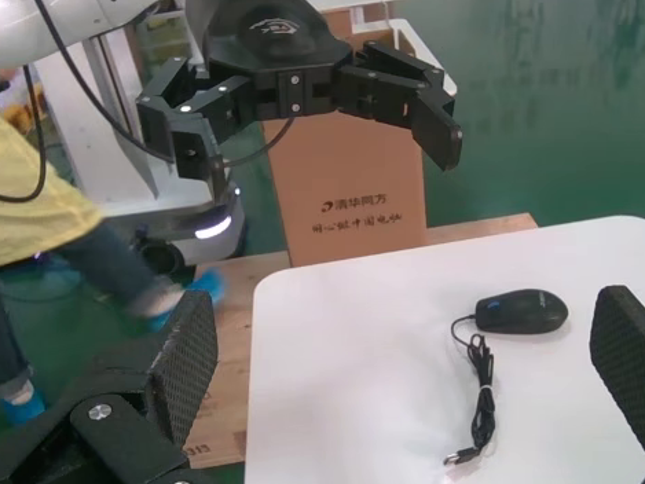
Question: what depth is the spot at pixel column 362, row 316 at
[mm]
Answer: 746

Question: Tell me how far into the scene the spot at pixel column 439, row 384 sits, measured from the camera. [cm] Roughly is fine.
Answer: 64

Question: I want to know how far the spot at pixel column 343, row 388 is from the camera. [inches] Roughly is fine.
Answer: 25

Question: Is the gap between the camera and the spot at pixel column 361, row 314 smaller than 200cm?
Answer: yes

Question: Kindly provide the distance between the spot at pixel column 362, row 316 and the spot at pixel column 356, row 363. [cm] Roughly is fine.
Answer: 8

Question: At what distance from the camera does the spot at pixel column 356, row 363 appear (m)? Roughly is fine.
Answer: 0.67

